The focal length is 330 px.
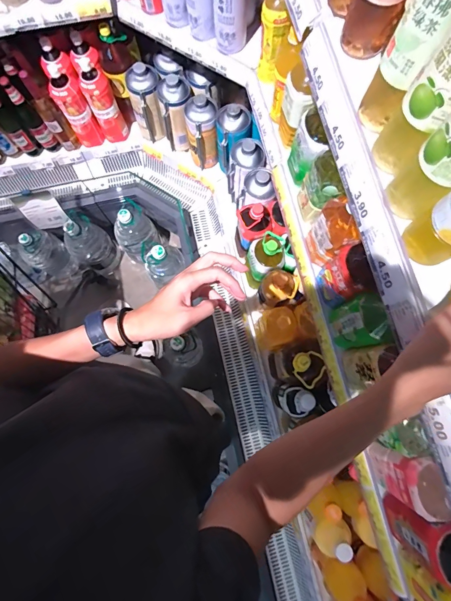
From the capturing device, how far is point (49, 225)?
1.366 m

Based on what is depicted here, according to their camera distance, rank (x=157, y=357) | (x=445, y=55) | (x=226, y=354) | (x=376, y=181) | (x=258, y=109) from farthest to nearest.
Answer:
(x=157, y=357), (x=226, y=354), (x=258, y=109), (x=376, y=181), (x=445, y=55)

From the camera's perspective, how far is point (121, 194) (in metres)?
1.322

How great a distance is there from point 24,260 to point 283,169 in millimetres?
1232

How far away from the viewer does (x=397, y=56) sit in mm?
335

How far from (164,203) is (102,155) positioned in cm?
31.3

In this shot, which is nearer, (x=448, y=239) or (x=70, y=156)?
(x=448, y=239)

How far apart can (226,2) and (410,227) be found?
2.344ft

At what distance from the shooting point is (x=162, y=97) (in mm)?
1048

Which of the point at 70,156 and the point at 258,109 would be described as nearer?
the point at 258,109

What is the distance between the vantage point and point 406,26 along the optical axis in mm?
313

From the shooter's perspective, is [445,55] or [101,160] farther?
[101,160]

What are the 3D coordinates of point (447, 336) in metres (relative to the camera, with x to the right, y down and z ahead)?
(0.209, 0.034, 0.308)

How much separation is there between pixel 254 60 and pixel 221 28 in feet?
0.388

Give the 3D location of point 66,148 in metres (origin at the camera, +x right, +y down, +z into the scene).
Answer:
(-0.607, -0.581, 1.247)

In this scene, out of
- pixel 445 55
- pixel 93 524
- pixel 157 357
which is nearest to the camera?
pixel 93 524

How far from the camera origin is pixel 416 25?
11.97 inches

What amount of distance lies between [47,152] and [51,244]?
1.223 ft

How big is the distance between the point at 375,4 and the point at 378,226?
25.4 centimetres

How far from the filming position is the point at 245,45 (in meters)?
0.863

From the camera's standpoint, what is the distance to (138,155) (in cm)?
133.1

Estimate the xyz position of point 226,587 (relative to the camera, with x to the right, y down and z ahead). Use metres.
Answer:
(0.001, 0.236, 0.269)

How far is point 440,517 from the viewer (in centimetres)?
48.7
